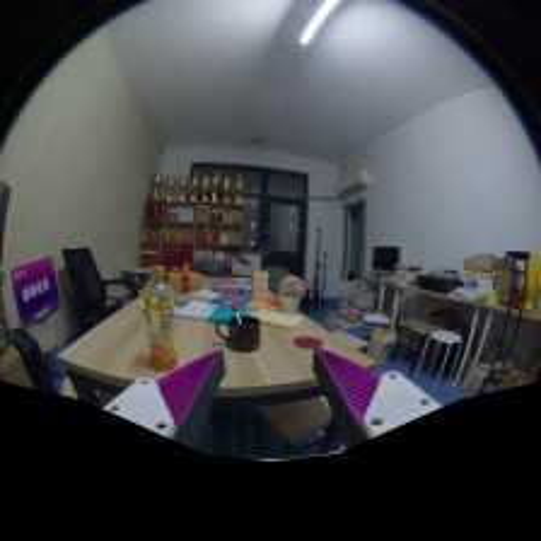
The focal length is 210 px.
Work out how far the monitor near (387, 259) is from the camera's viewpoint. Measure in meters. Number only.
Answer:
2.723
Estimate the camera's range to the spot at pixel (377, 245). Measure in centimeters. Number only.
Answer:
305.8
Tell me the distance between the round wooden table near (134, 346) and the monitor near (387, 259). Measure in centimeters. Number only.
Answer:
308.4
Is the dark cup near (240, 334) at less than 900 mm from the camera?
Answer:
Yep.
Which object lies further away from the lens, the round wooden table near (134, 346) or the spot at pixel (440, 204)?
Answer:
spot at pixel (440, 204)
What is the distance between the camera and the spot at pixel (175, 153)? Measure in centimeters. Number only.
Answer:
330.4
